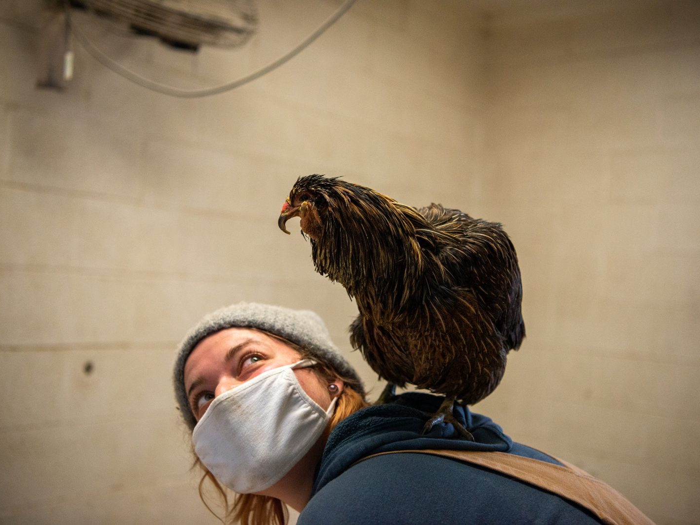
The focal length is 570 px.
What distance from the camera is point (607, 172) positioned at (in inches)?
95.8

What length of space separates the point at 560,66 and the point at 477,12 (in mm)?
517

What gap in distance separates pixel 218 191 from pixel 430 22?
138 centimetres

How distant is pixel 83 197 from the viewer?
6.02 feet

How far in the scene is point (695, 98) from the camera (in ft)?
7.28

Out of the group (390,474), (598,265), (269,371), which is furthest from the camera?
(598,265)

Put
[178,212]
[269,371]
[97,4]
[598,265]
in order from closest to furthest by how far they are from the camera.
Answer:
[269,371] → [97,4] → [178,212] → [598,265]

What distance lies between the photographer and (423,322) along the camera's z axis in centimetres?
81

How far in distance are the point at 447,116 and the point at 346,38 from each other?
0.64 m

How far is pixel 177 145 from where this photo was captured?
2011mm

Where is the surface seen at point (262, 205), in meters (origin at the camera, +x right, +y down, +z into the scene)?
(-0.34, -0.22, 2.20)

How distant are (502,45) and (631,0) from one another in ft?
2.02

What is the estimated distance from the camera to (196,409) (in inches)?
42.3

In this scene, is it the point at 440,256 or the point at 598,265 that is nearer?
the point at 440,256

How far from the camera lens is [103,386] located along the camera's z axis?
6.15 feet

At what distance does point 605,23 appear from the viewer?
2410mm

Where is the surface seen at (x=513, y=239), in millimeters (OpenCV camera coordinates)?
(792, -113, 2718)

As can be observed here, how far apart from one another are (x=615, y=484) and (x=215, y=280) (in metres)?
1.84

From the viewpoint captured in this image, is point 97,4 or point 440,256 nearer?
point 440,256

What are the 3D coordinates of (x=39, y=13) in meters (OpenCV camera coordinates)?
(-0.94, -0.75, 1.73)

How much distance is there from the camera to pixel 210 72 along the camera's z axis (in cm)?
210

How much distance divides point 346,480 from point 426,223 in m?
0.38

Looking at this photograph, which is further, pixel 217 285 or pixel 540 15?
pixel 540 15
